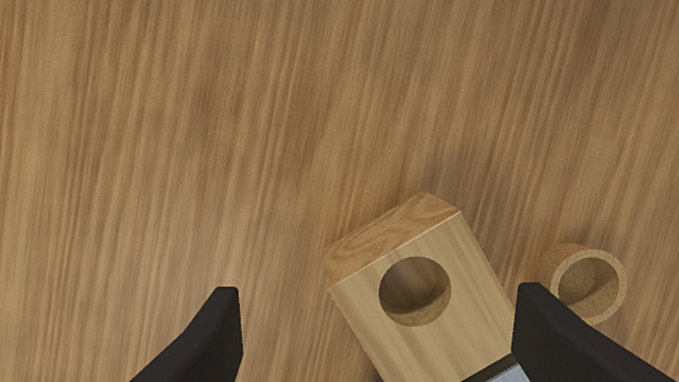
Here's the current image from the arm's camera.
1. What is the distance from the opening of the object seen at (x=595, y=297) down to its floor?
20 mm
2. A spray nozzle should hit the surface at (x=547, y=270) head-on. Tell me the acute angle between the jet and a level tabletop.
6 deg
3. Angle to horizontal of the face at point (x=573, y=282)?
0 deg
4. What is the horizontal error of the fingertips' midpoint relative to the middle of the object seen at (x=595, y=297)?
155 mm
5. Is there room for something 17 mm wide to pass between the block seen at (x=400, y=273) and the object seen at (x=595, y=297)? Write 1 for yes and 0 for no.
1
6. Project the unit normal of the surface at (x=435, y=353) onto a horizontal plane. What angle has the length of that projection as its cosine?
90 deg
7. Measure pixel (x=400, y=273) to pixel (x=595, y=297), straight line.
138 mm
